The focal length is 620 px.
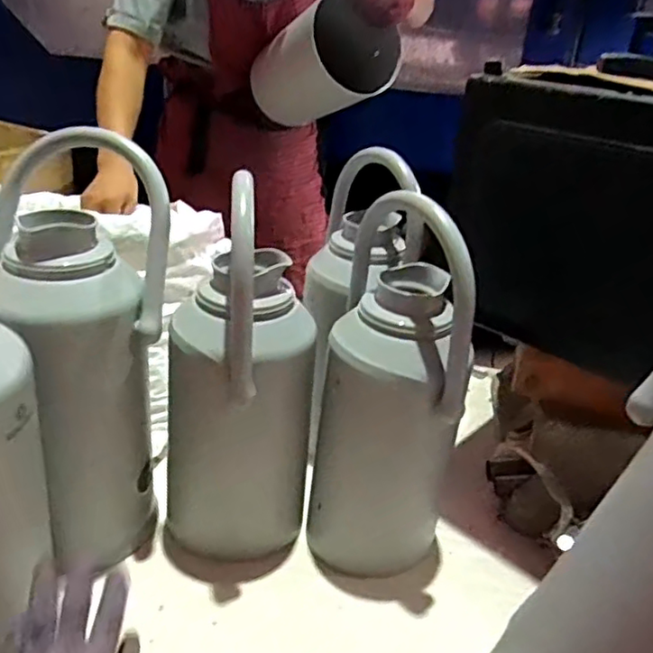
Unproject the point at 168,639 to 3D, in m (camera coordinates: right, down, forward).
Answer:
(-0.161, 0.320, 0.634)

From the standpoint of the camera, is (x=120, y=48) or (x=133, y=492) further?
(x=120, y=48)

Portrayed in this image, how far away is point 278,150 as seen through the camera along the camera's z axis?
133.8cm

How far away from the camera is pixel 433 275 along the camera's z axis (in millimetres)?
666

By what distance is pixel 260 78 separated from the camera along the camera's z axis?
1149 millimetres

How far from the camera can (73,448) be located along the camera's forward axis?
61.1 cm

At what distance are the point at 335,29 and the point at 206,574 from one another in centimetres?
82.6

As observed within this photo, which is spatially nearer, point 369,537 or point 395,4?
point 369,537

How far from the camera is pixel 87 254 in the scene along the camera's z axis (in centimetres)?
62.2

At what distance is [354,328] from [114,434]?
0.896 feet

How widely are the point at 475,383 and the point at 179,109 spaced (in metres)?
0.821

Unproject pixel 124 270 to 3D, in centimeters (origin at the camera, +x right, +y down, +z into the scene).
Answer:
(-20.3, -5.7, 62.3)

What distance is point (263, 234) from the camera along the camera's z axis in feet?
4.610

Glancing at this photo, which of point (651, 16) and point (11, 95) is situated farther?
point (11, 95)

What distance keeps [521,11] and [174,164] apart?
41.41 inches

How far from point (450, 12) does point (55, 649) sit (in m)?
1.826

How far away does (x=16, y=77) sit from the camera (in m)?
1.797

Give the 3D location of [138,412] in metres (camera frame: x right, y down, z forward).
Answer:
(-0.205, 0.094, 0.678)

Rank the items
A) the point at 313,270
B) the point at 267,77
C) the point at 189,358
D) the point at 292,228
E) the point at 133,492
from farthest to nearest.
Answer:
1. the point at 292,228
2. the point at 267,77
3. the point at 313,270
4. the point at 133,492
5. the point at 189,358

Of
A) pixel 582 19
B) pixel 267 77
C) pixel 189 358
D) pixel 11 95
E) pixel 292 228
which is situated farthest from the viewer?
pixel 11 95

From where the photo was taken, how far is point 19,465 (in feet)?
1.837

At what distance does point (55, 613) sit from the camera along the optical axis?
18.96 inches

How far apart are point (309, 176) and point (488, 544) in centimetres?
92.2
